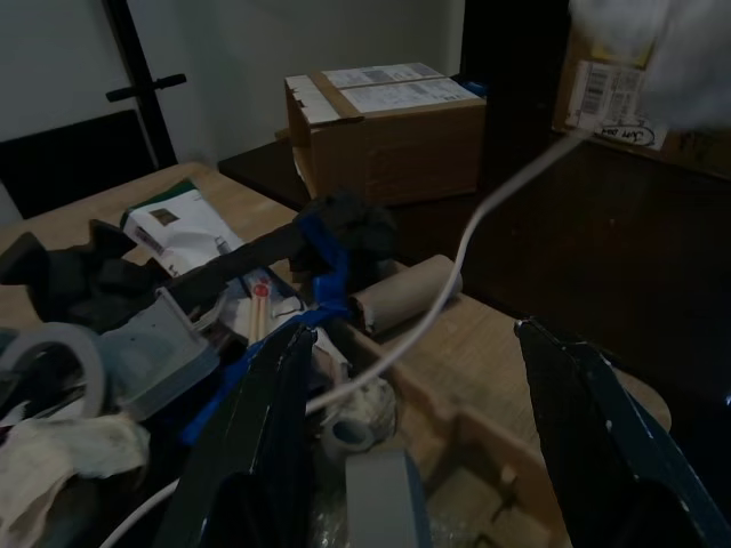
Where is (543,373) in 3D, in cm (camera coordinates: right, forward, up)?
(3.4, 9.6, -2.2)

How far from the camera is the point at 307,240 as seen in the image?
13.27 inches

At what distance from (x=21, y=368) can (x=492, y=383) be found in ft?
0.923

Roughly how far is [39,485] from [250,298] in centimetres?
16.0

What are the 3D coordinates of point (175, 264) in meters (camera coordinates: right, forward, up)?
(-0.139, 0.313, 0.002)

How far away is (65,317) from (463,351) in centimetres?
27.8

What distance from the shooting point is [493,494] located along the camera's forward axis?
0.261 metres

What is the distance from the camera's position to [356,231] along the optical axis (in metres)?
0.379

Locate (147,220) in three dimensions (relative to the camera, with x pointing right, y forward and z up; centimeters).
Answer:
(-15.8, 31.2, 3.2)

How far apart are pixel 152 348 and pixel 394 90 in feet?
1.466

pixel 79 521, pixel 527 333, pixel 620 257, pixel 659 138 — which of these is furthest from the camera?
pixel 659 138

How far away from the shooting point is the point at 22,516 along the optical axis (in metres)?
0.154

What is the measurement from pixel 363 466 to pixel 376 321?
0.516 ft

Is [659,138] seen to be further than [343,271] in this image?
Yes

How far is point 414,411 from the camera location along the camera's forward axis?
285mm

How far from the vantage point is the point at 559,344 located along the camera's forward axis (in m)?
0.090

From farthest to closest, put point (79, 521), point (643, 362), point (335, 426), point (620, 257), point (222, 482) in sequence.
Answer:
point (620, 257) > point (643, 362) > point (335, 426) > point (79, 521) > point (222, 482)

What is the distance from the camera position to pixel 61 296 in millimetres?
294

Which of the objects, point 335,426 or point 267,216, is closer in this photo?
point 335,426

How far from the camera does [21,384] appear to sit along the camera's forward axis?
0.225 meters

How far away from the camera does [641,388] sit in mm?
328

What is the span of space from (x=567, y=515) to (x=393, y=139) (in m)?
0.479
